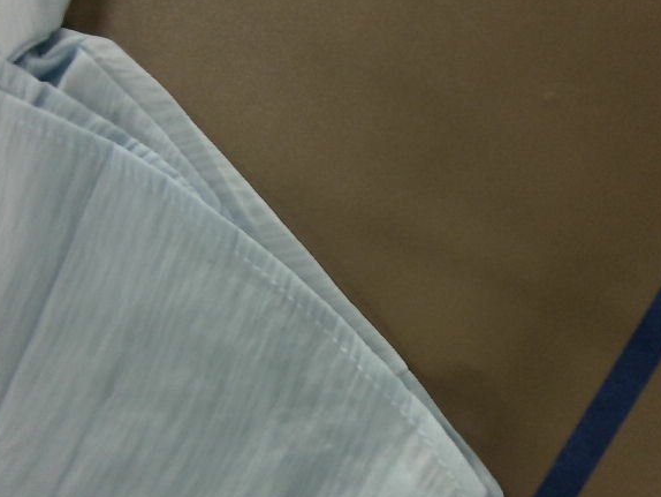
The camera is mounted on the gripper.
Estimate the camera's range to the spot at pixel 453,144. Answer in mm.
164

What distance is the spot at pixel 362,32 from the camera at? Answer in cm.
17.1

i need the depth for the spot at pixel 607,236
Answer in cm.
15.5

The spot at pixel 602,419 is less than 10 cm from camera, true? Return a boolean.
False

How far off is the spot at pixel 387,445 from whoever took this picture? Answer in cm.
15.8

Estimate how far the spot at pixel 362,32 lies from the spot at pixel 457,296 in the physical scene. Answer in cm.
8.9

